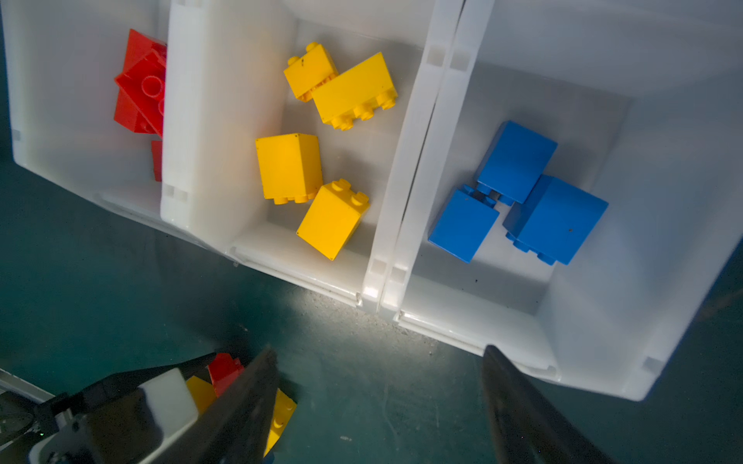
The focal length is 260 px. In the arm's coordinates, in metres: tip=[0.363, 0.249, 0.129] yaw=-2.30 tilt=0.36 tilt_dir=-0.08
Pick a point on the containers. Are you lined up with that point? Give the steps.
Containers: at (405, 168)
Where the gripper would land: (385, 311)
Offset right in the picture ≈ 0.009 m
Offset up in the picture ≈ 0.065 m
Picture right, in the arm's axes = (cos(yaw), sin(yaw)) = (cos(-2.30), sin(-2.30)) = (-0.666, -0.746)
Picture up, in the arm's axes = (-sin(yaw), cos(yaw)) = (0.746, -0.666)
Move = offset right · picture right + offset up · picture up = 0.009 · (-0.666, -0.746) + 0.065 · (0.746, -0.666) = (0.042, -0.050) m
Goal = tip + move = (0.363, 0.249) + (0.042, -0.050) = (0.405, 0.199) m
Distance to move = √(0.042² + (-0.050)²) = 0.065 m
Lined up (within 0.02 m)? 0.065 ≥ 0.02, so no
